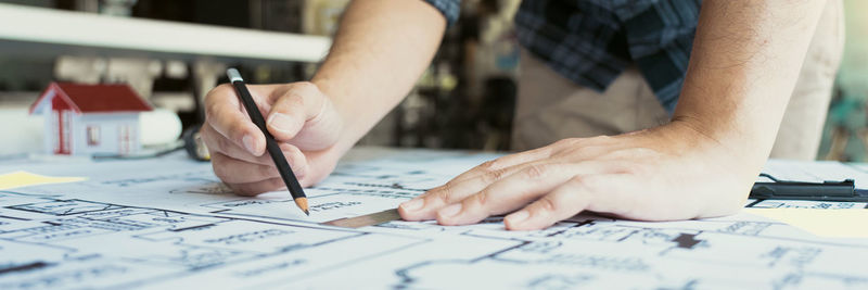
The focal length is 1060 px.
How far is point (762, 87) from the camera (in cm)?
77.0
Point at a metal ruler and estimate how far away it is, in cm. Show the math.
Position in the image: (366, 219)
Edge pixels: (323, 224), (399, 215)
Apparent size = √((399 - 323)² + (224 - 215)²) = 77 px
Actual size ≈ 5.0 cm
Distance = focal length · actual size / apparent size = 1060 · 5.0 / 77 = 68.8 cm
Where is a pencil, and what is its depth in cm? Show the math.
Position in the image: (269, 141)
Edge pixels: (230, 68), (308, 215)
Apparent size = √((308 - 230)² + (215 - 68)²) = 166 px
Actual size ≈ 11.7 cm
Distance = focal length · actual size / apparent size = 1060 · 11.7 / 166 = 74.7 cm
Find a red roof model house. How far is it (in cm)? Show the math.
Position in the image: (90, 118)
Edge pixels: (30, 113), (138, 122)
Apparent size = √((138 - 30)² + (122 - 113)²) = 108 px
Actual size ≈ 11.9 cm
Distance = focal length · actual size / apparent size = 1060 · 11.9 / 108 = 116.8 cm
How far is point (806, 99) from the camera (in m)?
1.344
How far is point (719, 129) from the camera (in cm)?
75.5
